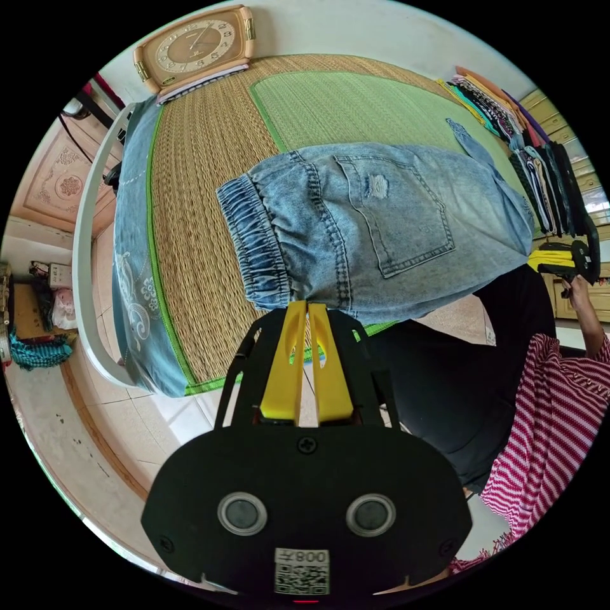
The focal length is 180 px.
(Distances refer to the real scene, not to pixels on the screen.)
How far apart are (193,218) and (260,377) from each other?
0.264 metres

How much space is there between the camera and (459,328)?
83.4cm

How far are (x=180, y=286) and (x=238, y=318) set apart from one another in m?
0.103

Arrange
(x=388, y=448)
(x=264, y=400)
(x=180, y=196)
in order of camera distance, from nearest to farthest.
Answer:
(x=388, y=448) < (x=264, y=400) < (x=180, y=196)

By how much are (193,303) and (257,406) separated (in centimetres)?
21.1

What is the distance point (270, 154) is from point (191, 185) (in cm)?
13.8

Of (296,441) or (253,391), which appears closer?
(296,441)

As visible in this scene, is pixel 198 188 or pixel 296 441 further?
pixel 198 188

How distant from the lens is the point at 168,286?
0.212 metres

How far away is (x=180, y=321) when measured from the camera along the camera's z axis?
21.4 centimetres

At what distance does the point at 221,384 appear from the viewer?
0.710 ft

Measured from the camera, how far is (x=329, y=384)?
0.072 meters

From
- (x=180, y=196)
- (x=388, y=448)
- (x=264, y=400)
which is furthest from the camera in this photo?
(x=180, y=196)

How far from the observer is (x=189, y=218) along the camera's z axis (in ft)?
0.699

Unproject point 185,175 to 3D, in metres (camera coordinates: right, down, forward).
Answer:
(-0.207, -0.229, 0.208)

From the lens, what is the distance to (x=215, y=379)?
216 millimetres

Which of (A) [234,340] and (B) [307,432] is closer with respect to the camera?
(B) [307,432]

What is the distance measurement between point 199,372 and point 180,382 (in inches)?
1.85

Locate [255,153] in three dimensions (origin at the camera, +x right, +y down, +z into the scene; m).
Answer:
(-0.086, -0.258, 0.219)

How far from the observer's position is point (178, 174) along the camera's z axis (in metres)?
0.207

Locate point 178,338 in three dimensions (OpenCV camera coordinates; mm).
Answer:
(-182, 39, 213)

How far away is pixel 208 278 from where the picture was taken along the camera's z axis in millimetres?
217

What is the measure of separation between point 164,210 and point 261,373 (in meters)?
0.316
